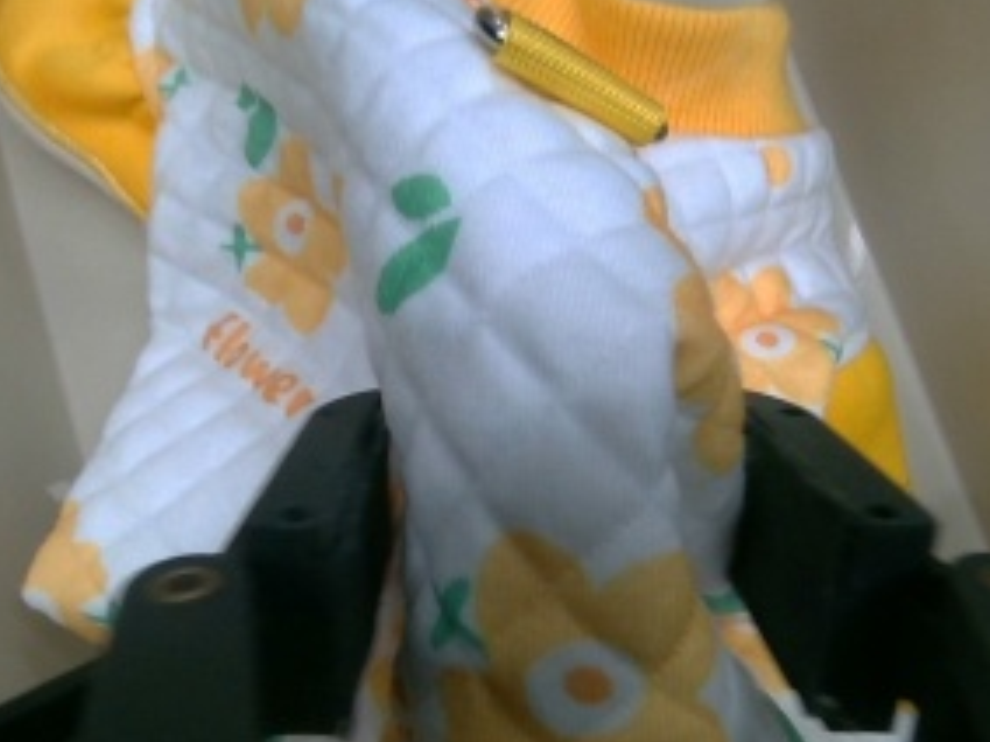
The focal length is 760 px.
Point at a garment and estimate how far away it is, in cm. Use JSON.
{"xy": [421, 239], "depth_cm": 7.3}
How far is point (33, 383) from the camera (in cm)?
14.8
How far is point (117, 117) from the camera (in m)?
0.149
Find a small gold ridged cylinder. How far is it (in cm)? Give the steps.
Location: (533, 54)
Endpoints: (505, 36), (662, 135)
Size in the image = √((662 - 505)² + (135 - 36)²) = 186 px
Physical size ≈ 2.0 cm
Depth = focal length · physical size / size in the image = 760 · 2.0 / 186 = 8.2 cm
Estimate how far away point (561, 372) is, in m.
0.063
